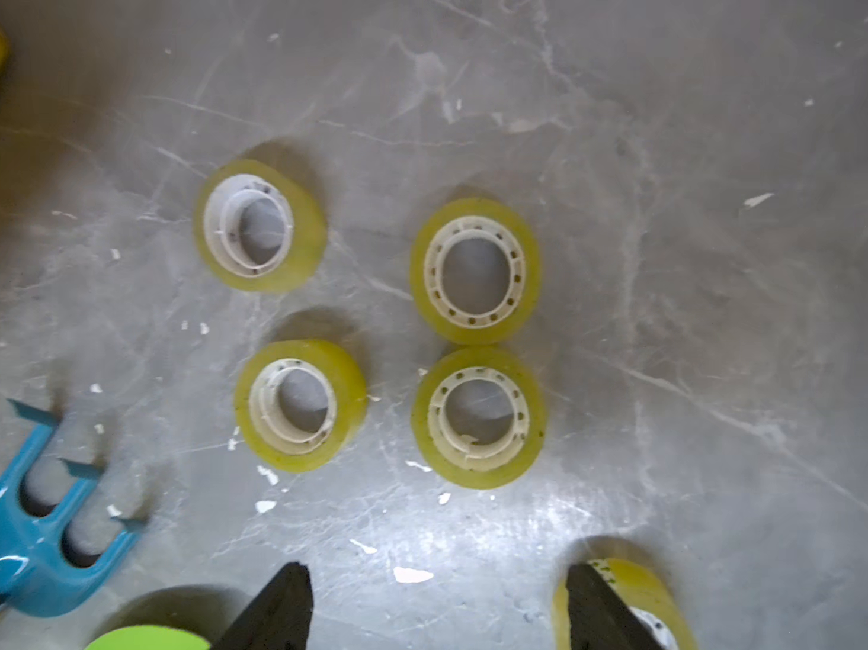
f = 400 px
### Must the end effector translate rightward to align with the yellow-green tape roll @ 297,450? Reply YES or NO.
NO

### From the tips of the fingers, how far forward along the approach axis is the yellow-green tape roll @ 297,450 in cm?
6.3 centimetres

